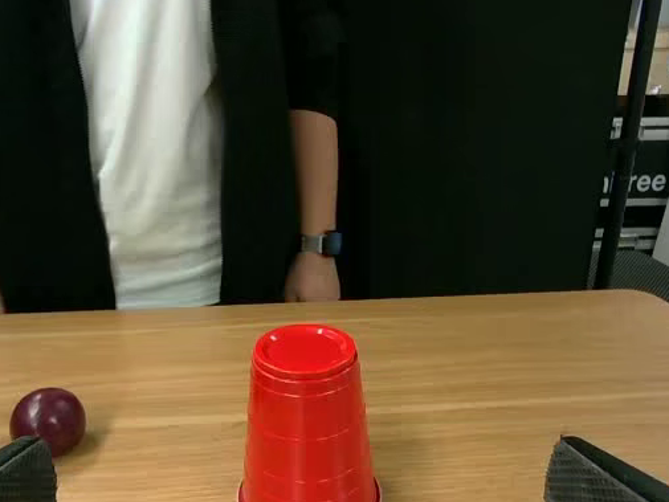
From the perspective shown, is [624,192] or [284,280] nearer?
[284,280]

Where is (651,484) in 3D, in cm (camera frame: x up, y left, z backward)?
(-3.2, -4.4, -7.2)

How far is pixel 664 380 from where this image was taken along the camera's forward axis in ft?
1.58

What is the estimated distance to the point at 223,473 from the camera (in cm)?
36.0

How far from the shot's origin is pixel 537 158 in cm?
88.8

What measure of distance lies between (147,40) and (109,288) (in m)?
0.31

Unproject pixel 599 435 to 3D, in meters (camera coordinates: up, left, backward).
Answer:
(-0.144, -0.206, -0.406)

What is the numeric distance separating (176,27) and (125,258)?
0.29 meters

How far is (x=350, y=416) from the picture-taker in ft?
0.99

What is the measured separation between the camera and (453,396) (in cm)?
45.5

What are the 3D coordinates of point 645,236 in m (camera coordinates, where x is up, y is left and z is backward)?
(0.055, -1.227, -2.111)

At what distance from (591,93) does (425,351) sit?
1.950 ft

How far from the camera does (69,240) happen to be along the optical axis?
628 millimetres

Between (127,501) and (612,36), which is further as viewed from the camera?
(612,36)

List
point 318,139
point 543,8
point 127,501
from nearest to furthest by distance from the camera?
point 127,501, point 318,139, point 543,8

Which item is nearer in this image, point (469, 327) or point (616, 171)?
point (469, 327)

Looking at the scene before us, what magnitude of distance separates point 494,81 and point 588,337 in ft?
1.50

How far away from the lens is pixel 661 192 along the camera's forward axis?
6.768 feet

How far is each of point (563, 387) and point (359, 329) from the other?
0.696 ft

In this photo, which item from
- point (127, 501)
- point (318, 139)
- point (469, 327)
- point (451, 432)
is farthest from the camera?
point (318, 139)

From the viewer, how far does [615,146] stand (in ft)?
3.29

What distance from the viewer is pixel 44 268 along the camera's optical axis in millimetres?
636

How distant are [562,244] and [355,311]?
50.7 cm
